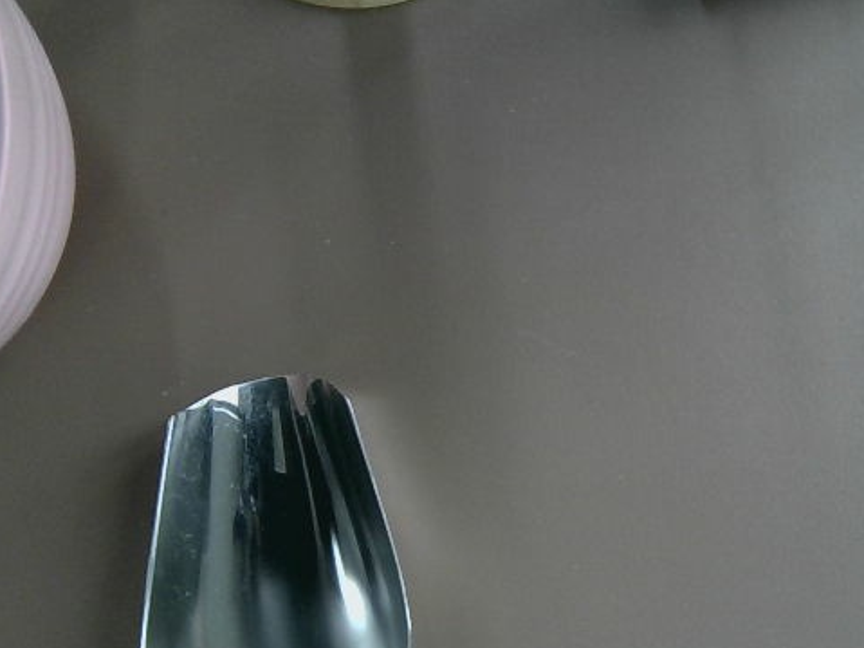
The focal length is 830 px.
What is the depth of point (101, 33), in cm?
33.1
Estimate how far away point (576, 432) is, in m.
0.327
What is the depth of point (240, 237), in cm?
33.1
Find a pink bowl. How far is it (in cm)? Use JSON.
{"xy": [0, 185], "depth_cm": 23.4}
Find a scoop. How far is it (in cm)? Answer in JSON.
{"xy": [276, 591], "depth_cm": 30.4}
